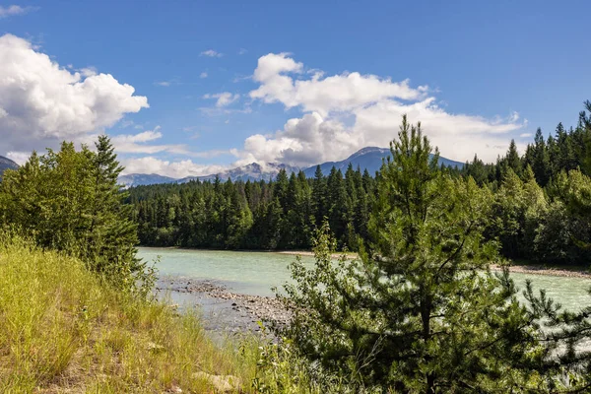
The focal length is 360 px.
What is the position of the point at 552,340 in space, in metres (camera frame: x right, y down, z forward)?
(3.72, 2.08, 5.27)

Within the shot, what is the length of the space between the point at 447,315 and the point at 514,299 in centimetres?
130

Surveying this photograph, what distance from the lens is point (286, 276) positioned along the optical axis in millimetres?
42969

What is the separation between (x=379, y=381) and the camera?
6949mm

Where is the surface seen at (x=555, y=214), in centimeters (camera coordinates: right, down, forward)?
(3710, 246, 5197)

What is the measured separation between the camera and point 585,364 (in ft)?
16.6

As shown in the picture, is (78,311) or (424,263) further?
(424,263)

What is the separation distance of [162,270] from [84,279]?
45.4 m

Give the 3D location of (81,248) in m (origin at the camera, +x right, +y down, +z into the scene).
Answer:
(-6.56, 1.58, 11.14)

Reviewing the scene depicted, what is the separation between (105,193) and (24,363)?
24.3 m

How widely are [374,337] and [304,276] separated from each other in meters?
2.94

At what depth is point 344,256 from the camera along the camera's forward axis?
9.53 metres

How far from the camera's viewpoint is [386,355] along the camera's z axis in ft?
24.0

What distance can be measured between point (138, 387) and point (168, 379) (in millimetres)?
389

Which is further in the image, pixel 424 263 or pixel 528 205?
pixel 528 205

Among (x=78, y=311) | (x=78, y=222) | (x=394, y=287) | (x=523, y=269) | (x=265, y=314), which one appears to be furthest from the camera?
(x=523, y=269)

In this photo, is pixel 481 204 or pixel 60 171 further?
pixel 60 171

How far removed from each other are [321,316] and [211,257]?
6800 centimetres

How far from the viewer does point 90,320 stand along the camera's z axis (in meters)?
5.12

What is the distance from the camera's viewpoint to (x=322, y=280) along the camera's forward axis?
9414mm

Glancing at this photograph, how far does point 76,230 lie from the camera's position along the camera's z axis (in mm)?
20359

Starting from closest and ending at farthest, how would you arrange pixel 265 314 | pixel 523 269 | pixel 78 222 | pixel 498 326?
pixel 498 326 < pixel 78 222 < pixel 265 314 < pixel 523 269

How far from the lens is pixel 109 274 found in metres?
8.66
